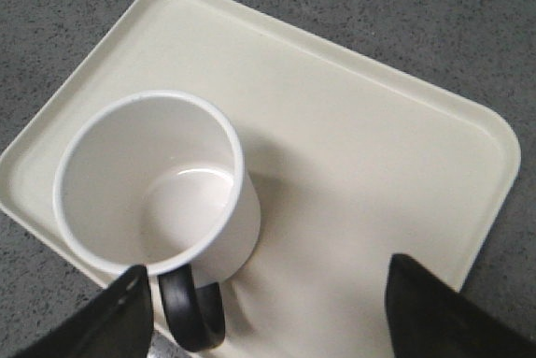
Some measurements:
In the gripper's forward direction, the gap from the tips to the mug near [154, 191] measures 19 centimeters.
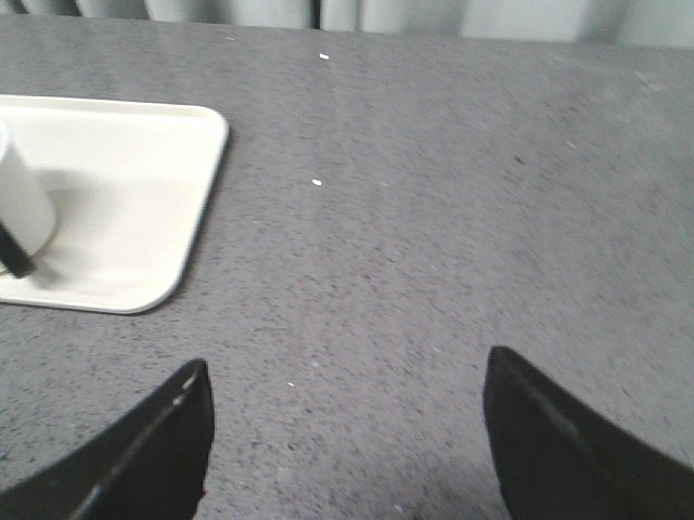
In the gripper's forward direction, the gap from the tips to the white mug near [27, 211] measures 27 centimeters.
